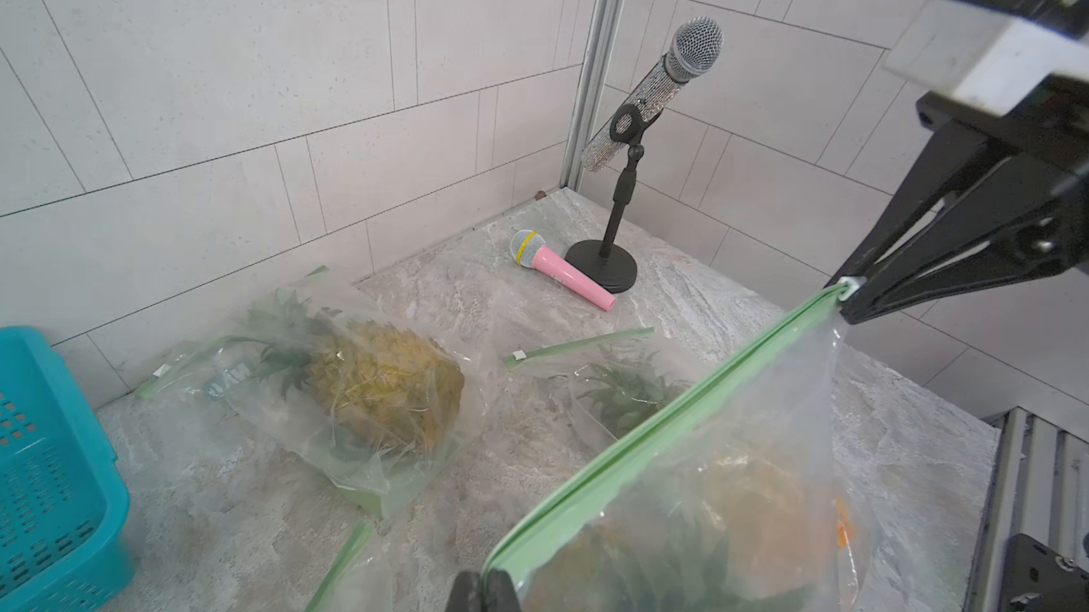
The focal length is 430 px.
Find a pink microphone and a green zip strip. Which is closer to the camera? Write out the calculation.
Pink microphone: pixel (533, 255), depth ≈ 63.7 cm
Green zip strip: pixel (361, 533), depth ≈ 37.5 cm
Compare the depths: 37.5 < 63.7
Answer: green zip strip
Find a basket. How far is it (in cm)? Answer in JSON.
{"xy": [8, 501], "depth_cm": 38.0}
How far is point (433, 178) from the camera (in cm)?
64.3
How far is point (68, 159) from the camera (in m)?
0.363
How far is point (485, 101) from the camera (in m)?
0.631
